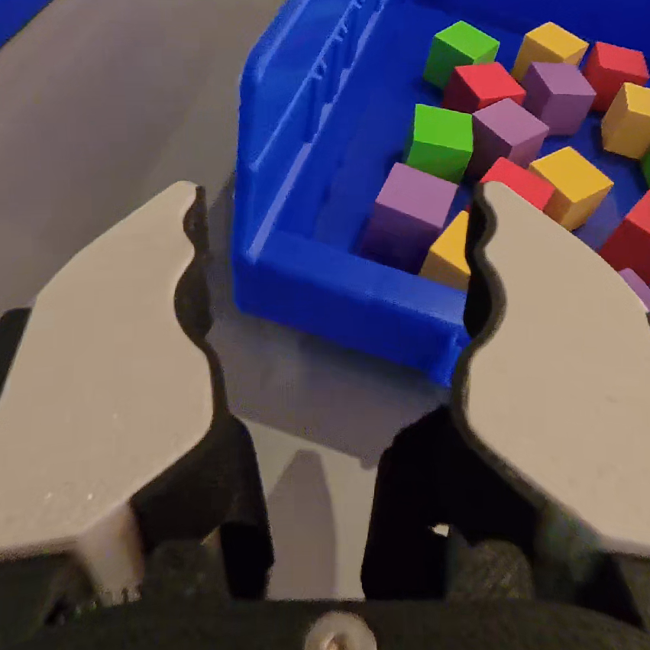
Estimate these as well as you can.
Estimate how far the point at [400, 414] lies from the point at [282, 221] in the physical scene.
~73 mm

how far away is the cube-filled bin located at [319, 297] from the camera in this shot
~172 mm

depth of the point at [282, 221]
~186 mm

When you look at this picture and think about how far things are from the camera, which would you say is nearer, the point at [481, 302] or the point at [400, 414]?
The point at [481, 302]

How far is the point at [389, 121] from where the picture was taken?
~280 mm

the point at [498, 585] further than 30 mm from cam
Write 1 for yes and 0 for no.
1

